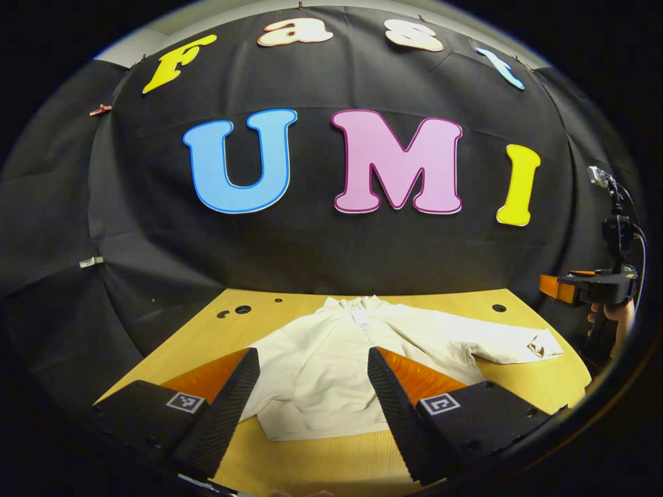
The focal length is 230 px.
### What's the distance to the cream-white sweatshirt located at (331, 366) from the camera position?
Around 0.400 metres.

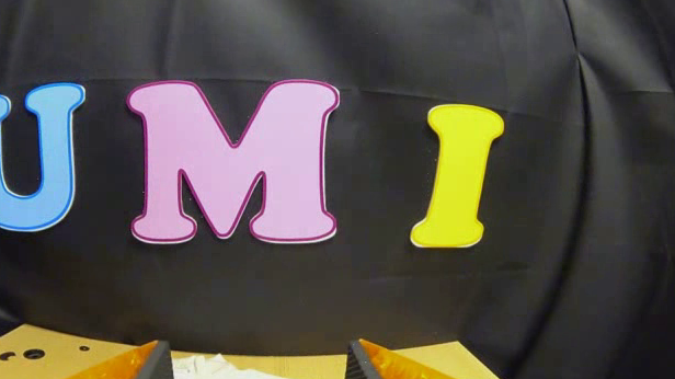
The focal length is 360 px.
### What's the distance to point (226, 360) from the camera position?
Around 0.657 metres.

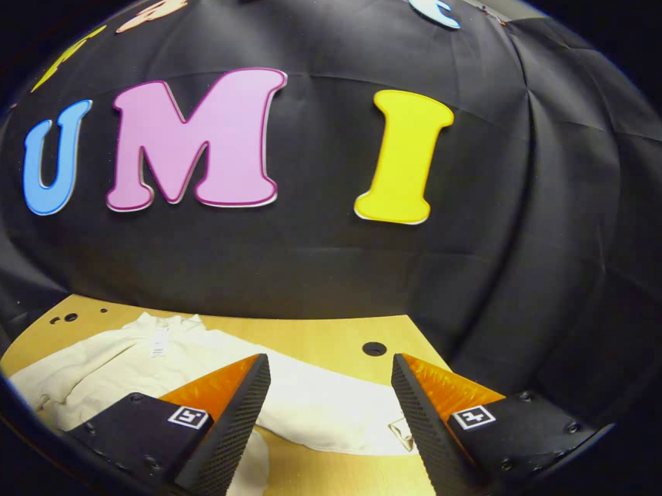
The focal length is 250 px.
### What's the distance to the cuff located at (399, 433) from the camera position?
Around 0.274 metres.

